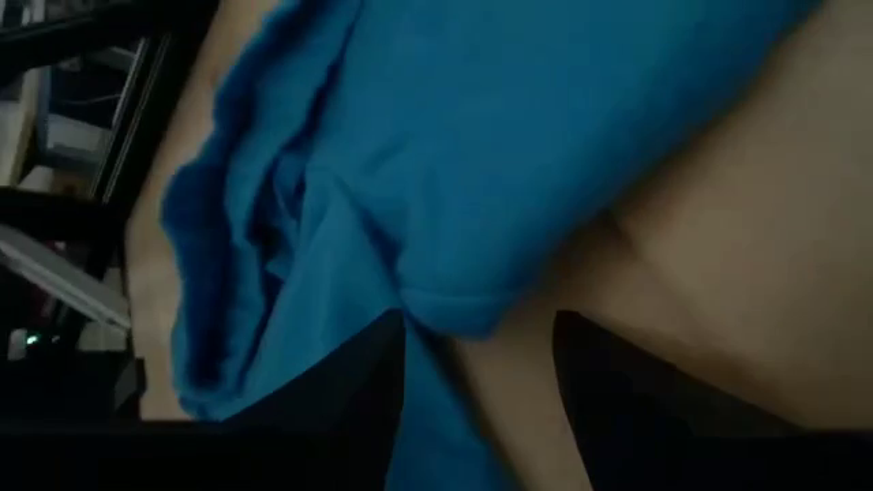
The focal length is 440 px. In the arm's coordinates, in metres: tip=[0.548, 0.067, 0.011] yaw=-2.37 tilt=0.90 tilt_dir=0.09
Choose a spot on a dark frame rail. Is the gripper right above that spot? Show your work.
Dark frame rail: pixel (102, 34)
Where the gripper would land: (486, 322)
Error right in the picture ≈ -0.287 m
Error up in the picture ≈ 0.191 m
Picture right, in the arm's axes = (cos(yaw), sin(yaw)) = (cos(-2.37), sin(-2.37)) = (-0.717, -0.697)
Picture up, in the arm's axes = (-sin(yaw), cos(yaw)) = (0.697, -0.717)
Move = error right * picture right + error up * picture up = -0.287 * (-0.717, -0.697) + 0.191 * (0.697, -0.717) = (0.339, 0.063) m
Target = tip + move = (0.548, 0.067) + (0.339, 0.063) = (0.887, 0.130) m
Distance to move = sqrt(0.339^2 + 0.063^2) = 0.345 m
Lined up (within 0.02 m)? 0.345 >= 0.02, so no
